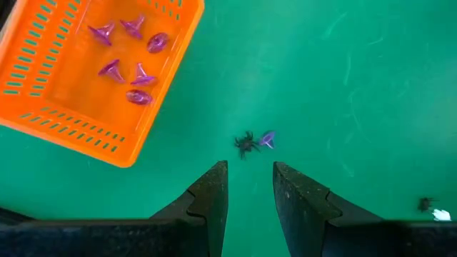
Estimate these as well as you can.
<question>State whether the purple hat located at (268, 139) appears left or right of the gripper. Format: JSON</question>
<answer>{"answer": "right"}</answer>
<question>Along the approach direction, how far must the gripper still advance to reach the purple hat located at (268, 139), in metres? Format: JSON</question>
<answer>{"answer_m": 0.157}</answer>
